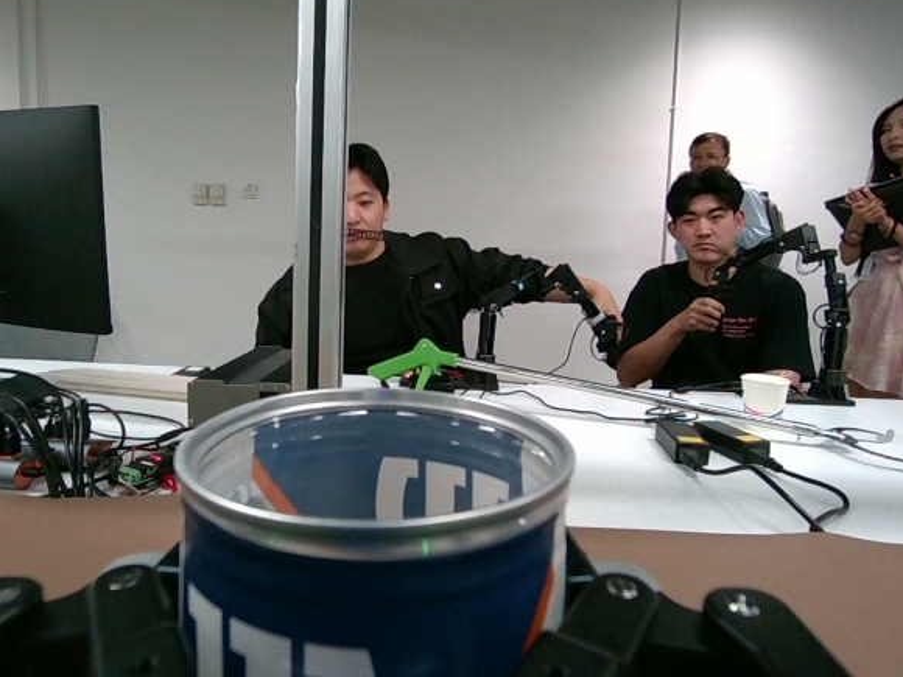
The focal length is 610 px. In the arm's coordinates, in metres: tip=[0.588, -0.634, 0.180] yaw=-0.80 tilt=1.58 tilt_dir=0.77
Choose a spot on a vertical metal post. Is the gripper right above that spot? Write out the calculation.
Vertical metal post: pixel (326, 364)
Spot straight below the gripper: below the image
Offset right in the image ~ -0.078 m
Offset up in the image ~ 0.371 m
Image right, in the arm's axes = (cos(yaw), sin(yaw)) = (cos(-0.80), sin(-0.80)) = (0.697, -0.717)
Image up, in the arm's axes = (-sin(yaw), cos(yaw)) = (0.717, 0.697)
Move = offset right * image right + offset up * image up = -0.078 * (0.697, -0.717) + 0.371 * (0.717, 0.697) = (0.212, 0.315) m
Goal = tip + move = (0.588, -0.634) + (0.212, 0.315) = (0.800, -0.319) m
Length of the move = sqrt(0.212**2 + 0.315**2) = 0.380 m
Lined up (within 0.02 m)? 0.380 >= 0.02, so no
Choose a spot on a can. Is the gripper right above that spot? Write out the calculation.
Can: pixel (375, 529)
Spot straight below the gripper: below the image
Offset right in the image ~ 0.002 m
Offset up in the image ~ -0.080 m (as if seen from straight overhead; perspective puts the point's pixel above the landing spot)
Image right, in the arm's axes = (cos(yaw), sin(yaw)) = (cos(-0.80), sin(-0.80)) = (0.697, -0.717)
Image up, in the arm's axes = (-sin(yaw), cos(yaw)) = (0.717, 0.697)
Move = offset right * image right + offset up * image up = 0.002 * (0.697, -0.717) + (-0.080) * (0.717, 0.697) = (-0.056, -0.057) m
Goal = tip + move = (0.588, -0.634) + (-0.056, -0.057) = (0.532, -0.691) m
Length of the move = sqrt((-0.056)**2 + (-0.057)**2) = 0.080 m
Lined up (within 0.02 m)? 0.080 >= 0.02, so no
